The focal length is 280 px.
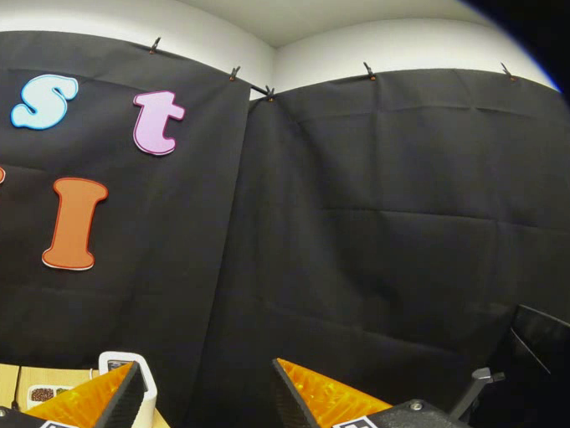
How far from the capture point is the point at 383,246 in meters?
0.633

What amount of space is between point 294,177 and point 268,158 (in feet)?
0.436

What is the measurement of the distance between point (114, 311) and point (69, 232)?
309 mm

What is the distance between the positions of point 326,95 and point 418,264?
637mm

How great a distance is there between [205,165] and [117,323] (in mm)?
638

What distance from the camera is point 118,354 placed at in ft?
1.613

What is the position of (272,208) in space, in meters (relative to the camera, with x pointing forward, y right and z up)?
(0.835, -0.038, 0.021)

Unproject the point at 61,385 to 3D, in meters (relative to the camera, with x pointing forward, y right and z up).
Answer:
(0.402, -0.600, -0.559)

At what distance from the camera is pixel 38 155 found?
1.390 feet

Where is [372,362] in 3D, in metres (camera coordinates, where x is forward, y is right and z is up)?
(0.561, 0.257, -0.401)

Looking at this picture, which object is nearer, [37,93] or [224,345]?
[37,93]

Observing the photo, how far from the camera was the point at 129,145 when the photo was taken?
0.614m

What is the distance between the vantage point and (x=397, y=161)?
65.0cm

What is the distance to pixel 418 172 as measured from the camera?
2.015 feet

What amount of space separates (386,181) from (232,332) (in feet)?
2.288

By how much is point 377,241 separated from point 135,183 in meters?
0.657

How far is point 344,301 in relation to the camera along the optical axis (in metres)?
0.653

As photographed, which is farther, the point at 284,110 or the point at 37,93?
the point at 284,110

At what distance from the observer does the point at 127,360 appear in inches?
19.03

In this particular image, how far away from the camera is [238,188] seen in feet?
3.038

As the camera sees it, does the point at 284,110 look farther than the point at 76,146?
Yes
